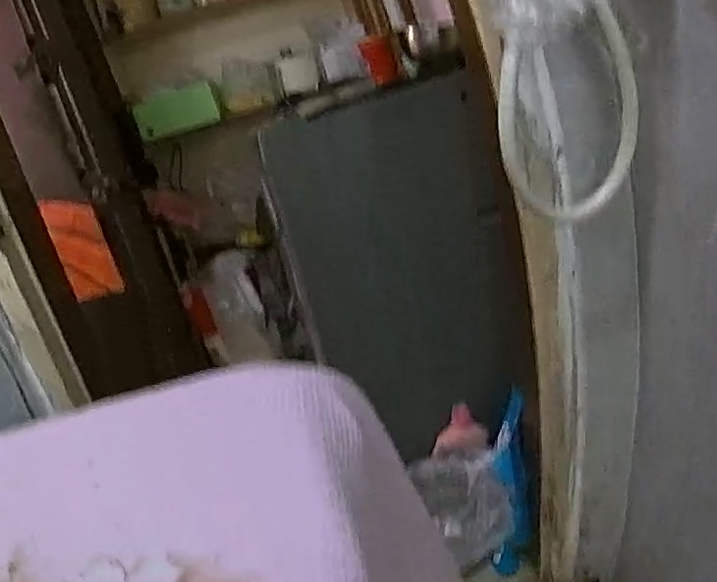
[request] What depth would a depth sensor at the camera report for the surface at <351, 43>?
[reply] 5.8 ft.
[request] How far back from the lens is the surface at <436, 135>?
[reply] 3.5 ft.
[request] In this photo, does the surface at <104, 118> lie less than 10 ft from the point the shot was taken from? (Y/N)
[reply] Y.
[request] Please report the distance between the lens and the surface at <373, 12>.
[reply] 5.7 ft.
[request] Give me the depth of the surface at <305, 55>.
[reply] 6.0 ft.
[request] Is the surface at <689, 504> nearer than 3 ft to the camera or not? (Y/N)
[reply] Y.
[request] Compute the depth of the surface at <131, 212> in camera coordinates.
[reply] 4.8 ft.
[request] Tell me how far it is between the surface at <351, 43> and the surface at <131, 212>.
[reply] 2.8 ft.
